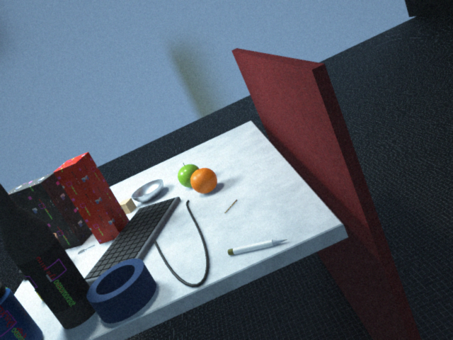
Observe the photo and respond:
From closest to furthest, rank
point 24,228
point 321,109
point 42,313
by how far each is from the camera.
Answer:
point 321,109 → point 24,228 → point 42,313

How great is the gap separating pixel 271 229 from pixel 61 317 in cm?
40.6

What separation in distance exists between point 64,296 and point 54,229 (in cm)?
41.3

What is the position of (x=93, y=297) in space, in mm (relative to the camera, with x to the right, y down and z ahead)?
(-227, 217, 692)

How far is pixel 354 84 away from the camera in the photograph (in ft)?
12.141

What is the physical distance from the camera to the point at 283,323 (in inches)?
57.07

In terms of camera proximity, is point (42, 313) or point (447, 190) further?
point (447, 190)

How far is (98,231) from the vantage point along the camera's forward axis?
1013 mm

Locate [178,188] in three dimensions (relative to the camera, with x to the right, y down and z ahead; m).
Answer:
(-0.136, 0.053, 1.151)

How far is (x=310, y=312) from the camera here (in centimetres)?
144.3

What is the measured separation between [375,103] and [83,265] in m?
2.633

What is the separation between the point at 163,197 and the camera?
1140mm

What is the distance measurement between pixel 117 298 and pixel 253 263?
0.232 meters

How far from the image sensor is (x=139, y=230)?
956mm

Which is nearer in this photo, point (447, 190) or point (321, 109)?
point (321, 109)

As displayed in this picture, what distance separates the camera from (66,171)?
3.124 feet

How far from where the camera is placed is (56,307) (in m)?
0.710

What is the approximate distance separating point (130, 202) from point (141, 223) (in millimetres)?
174

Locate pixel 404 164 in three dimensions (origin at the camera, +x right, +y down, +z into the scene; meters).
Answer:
(0.910, -0.027, 2.068)

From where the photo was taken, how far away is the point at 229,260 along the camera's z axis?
70.5 cm

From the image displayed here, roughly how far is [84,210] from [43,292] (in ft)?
1.033

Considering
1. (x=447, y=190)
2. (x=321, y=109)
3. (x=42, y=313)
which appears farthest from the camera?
(x=447, y=190)

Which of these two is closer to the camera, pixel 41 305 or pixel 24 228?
pixel 24 228
